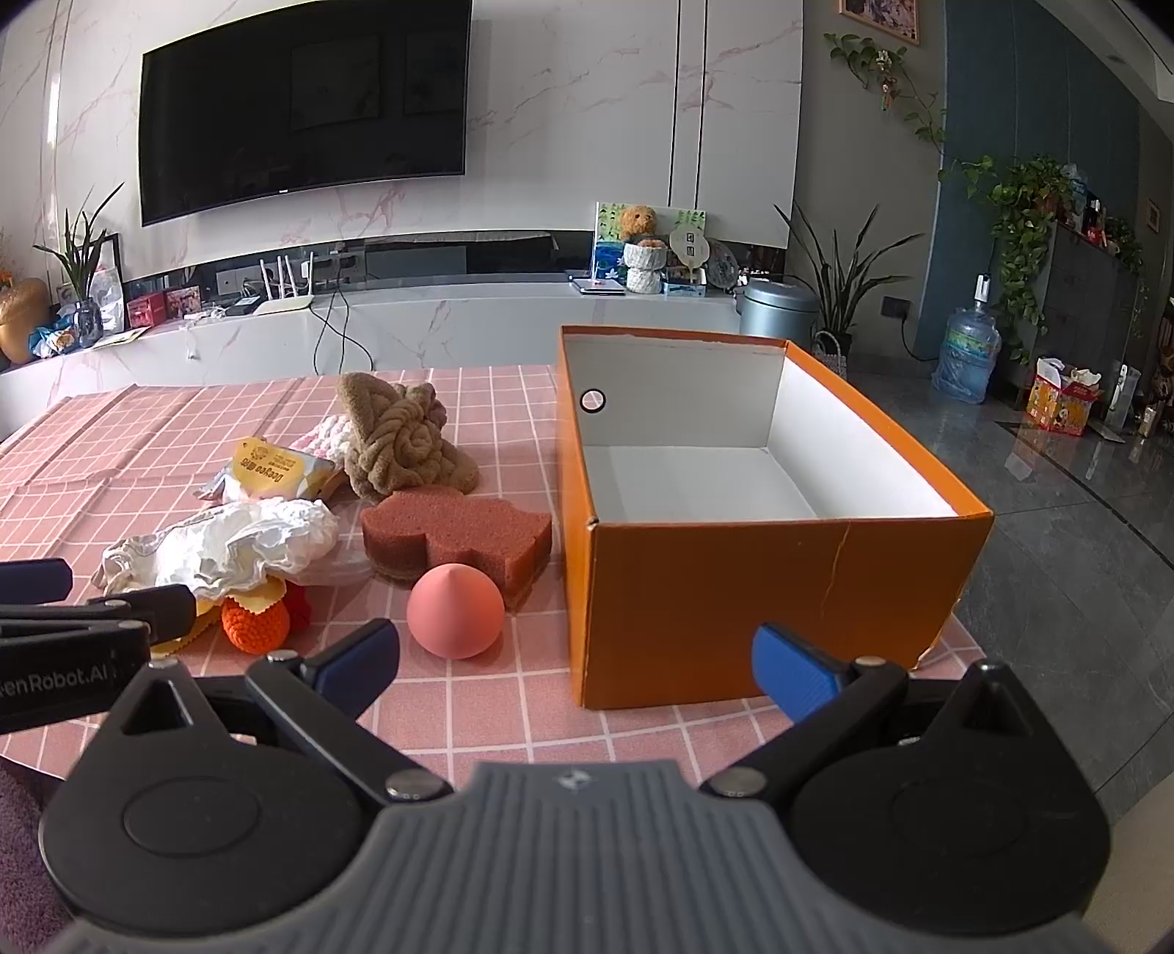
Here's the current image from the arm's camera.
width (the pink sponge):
5.1 cm
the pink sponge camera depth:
25.8 cm
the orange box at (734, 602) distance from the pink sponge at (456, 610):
13.0 cm
